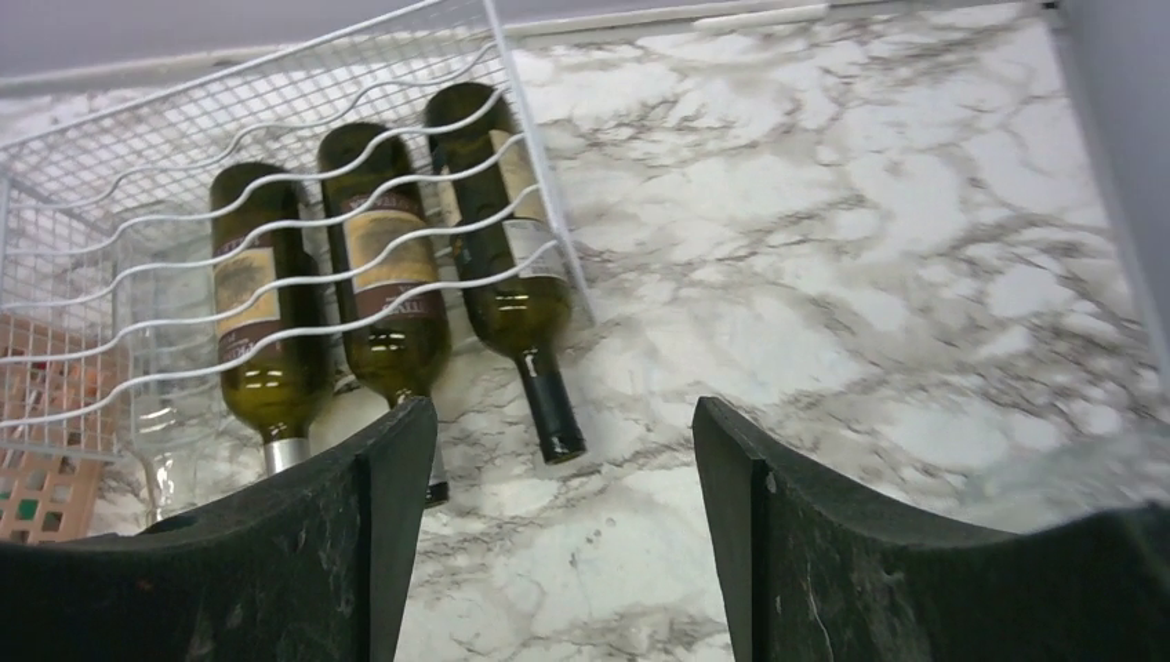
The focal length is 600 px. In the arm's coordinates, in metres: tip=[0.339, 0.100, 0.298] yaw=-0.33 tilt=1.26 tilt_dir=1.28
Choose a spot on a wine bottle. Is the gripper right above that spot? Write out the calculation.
Wine bottle: at (522, 306)
Spot straight below the gripper: (638, 515)
Error right in the image ~ -0.068 m
Error up in the image ~ 0.129 m
Image right, in the arm's axes = (cos(yaw), sin(yaw)) = (cos(-0.33), sin(-0.33)) = (0.946, -0.324)
Image up, in the arm's axes = (-sin(yaw), cos(yaw)) = (0.324, 0.946)
Move = error right * image right + error up * image up = -0.068 * (0.946, -0.324) + 0.129 * (0.324, 0.946) = (-0.023, 0.144) m
New position = tip + move = (0.339, 0.100) + (-0.023, 0.144) = (0.316, 0.244) m
Length of the move = sqrt((-0.023)**2 + 0.144**2) = 0.146 m
Lined up (within 0.02 m)? 0.146 >= 0.02, so no
